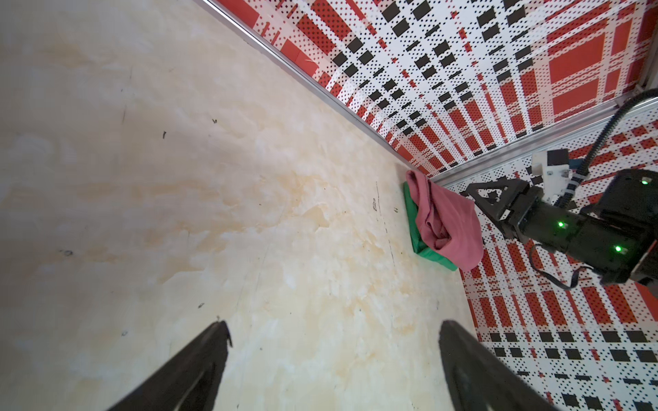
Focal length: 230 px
What left-right shift would put the TCP in line with the pink cloth located at (446, 220)?
Answer:
right: 22.6 centimetres
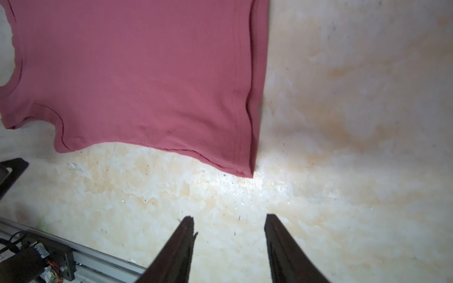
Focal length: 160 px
What left-right shift would put the TCP in line with the pink fabric located at (147, 73)?
Answer:
left: 9.7 centimetres
